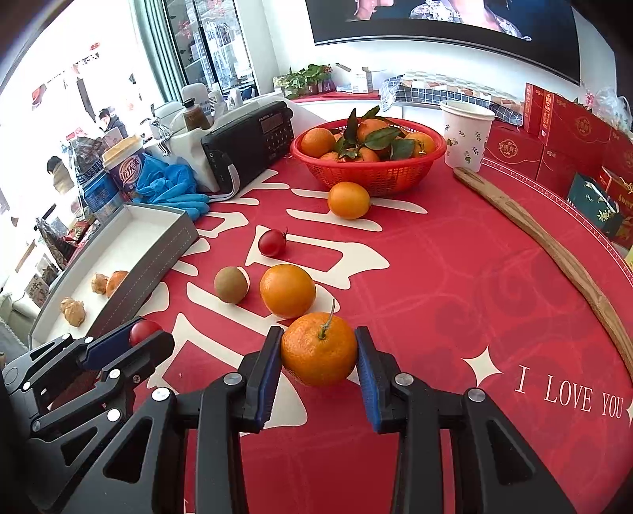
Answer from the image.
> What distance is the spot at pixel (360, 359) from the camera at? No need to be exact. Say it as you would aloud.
ninety-seven millimetres
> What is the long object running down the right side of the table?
A long wooden stick
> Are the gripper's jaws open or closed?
Open
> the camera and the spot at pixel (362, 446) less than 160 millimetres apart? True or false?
true
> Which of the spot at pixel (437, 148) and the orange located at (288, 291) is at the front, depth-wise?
the orange located at (288, 291)
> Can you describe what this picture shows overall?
A black two-jawed gripper reaches over a round table with a red, white-patterned covering. Fruit lies loose on the table and in a red basket, with a paper cup, a long wooden stick, a shallow box and various household items around it. A TV screen hangs on the wall behind, and red boxes are stacked on the right.
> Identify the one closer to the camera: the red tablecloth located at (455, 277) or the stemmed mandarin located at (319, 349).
the stemmed mandarin
